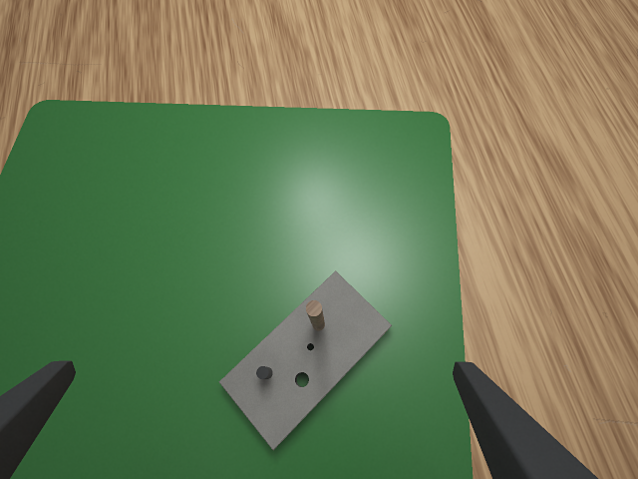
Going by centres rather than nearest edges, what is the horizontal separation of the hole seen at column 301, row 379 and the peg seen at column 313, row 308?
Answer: ~34 mm
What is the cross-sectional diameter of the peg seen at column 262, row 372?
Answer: ~7 mm
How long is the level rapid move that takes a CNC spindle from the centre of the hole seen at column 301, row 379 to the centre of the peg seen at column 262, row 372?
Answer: ~21 mm
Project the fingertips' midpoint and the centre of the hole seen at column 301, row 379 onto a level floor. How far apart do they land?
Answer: ~3 mm
